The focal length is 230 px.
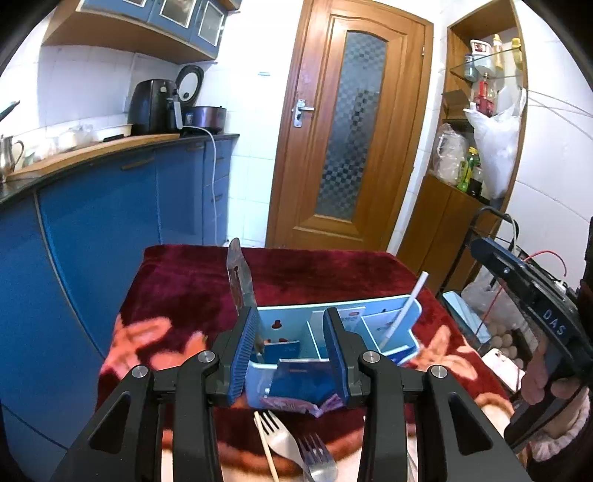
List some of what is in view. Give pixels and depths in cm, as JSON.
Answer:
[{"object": "purple wrapper", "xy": [297, 404], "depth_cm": 17.8}, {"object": "light blue divided organizer", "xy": [293, 323], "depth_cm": 21.6}, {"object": "dark red floral cloth", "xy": [334, 267], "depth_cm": 47.2}, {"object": "metal blade", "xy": [239, 274], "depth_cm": 16.9}, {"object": "white stick", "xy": [404, 308], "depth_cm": 23.6}, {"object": "wooden door", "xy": [348, 130], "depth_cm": 121.0}]

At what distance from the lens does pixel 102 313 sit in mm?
506

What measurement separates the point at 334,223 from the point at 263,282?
1193 millimetres

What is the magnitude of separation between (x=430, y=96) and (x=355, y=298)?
1.456 m

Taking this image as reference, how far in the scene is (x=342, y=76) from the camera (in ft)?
3.403

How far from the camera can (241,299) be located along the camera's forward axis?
0.563 ft

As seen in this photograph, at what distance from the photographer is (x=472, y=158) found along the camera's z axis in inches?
30.92

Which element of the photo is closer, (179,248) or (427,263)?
(179,248)

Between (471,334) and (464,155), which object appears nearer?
(471,334)

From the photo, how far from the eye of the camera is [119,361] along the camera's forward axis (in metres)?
0.207

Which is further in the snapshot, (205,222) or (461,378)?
(205,222)

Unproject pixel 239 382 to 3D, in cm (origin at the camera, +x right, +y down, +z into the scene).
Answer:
(-1.9, 4.8, 7.3)

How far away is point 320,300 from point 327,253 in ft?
0.536

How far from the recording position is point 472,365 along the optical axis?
26.4 cm

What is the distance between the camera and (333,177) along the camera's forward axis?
1371 mm

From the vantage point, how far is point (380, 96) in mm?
1071

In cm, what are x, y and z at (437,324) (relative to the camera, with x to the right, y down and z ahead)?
(27.3, 13.3, 35.1)

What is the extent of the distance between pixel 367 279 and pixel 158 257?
0.427 metres
